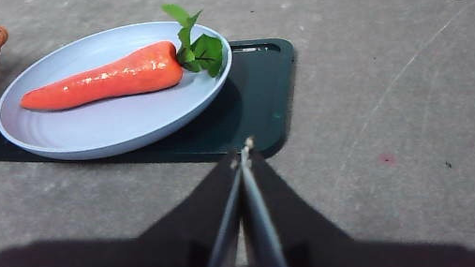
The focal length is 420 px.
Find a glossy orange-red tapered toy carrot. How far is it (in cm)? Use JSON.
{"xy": [152, 68], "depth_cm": 36.2}
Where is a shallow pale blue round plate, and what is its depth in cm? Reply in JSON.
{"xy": [106, 127], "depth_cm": 34.8}
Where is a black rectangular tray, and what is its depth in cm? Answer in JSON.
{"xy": [251, 106], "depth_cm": 35.1}
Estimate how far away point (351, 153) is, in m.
0.296
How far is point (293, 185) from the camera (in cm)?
28.0
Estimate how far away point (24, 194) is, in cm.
31.1
